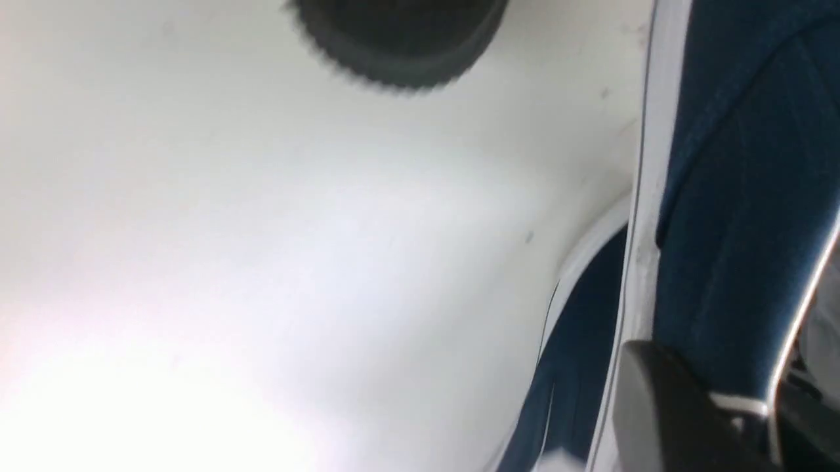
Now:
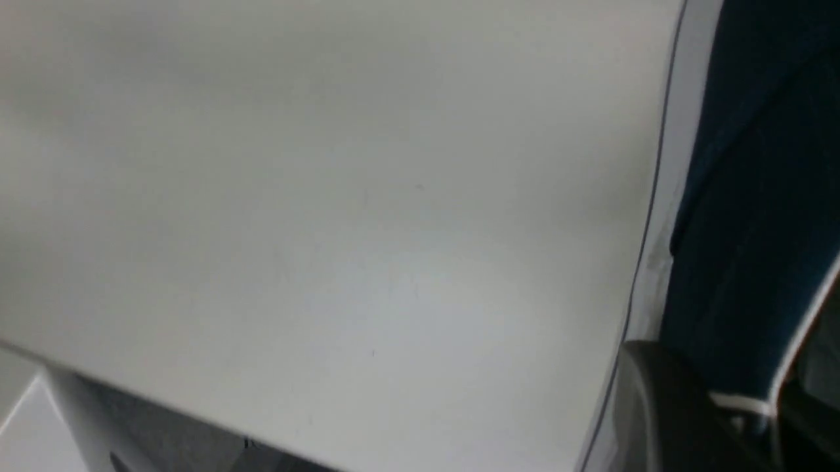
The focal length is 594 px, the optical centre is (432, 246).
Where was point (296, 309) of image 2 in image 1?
out of view
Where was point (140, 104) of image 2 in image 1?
out of view
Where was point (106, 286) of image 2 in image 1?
out of view
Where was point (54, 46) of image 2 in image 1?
out of view
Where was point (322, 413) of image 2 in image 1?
out of view
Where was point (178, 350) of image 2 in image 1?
out of view
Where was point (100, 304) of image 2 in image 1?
out of view
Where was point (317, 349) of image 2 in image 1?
out of view
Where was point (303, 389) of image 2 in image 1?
out of view
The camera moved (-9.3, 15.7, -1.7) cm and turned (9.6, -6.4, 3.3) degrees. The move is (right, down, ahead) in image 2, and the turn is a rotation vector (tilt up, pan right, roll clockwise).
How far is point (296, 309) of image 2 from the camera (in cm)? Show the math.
In image 1: out of view, so can't triangulate
Estimated depth ≈ 33.0 cm
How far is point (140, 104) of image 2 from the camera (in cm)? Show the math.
In image 1: out of view, so can't triangulate
Estimated depth ≈ 35.8 cm
